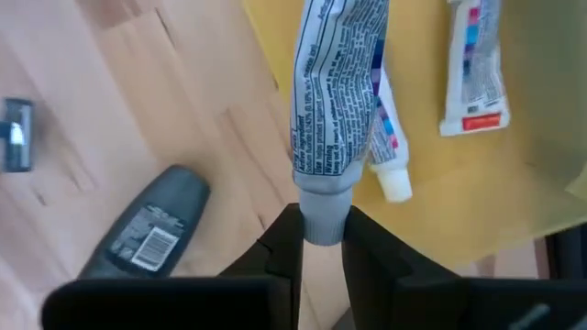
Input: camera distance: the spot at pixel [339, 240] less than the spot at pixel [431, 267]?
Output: no
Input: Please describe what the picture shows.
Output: A black gripper holds a tube covered in printed text above a wooden surface, with further tubes in a yellow container and a dark bottle nearby.
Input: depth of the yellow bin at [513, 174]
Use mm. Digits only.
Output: 165
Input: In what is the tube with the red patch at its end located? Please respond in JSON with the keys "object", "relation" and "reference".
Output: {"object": "tube with red patch", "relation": "in", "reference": "yellow container"}
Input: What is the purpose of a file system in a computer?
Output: A file system organises how data is stored on and retrieved from a storage device.
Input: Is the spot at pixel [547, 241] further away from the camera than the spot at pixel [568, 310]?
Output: yes
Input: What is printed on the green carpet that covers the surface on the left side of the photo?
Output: It is light wood, not green carpet.
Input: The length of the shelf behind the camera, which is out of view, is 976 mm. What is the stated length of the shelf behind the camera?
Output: The stated length of the shelf is 976 mm.
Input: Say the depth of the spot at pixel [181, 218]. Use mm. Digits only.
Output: 174
